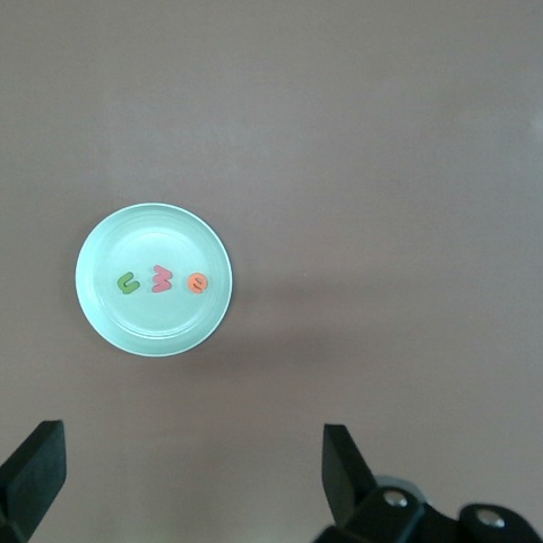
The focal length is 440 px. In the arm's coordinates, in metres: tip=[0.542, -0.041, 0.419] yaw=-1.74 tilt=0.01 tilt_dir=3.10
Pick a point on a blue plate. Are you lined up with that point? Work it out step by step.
Blue plate: pixel (152, 268)
Going straight down, the gripper lands at: (215, 280)
Offset right in the image ≈ -0.082 m
Offset up in the image ≈ 0.016 m
Image right, in the arm's axes = (cos(yaw), sin(yaw)) = (cos(-1.74), sin(-1.74)) = (-0.168, -0.986)
Image up, in the arm's axes = (-sin(yaw), cos(yaw)) = (0.986, -0.168)
Move = offset right * image right + offset up * image up = -0.082 * (-0.168, -0.986) + 0.016 * (0.986, -0.168) = (0.030, 0.078) m
New position = tip + move = (0.542, -0.041) + (0.030, 0.078) = (0.572, 0.037) m
Length of the move = sqrt(0.030^2 + 0.078^2) = 0.084 m
Lined up (within 0.02 m)? 0.084 >= 0.02, so no
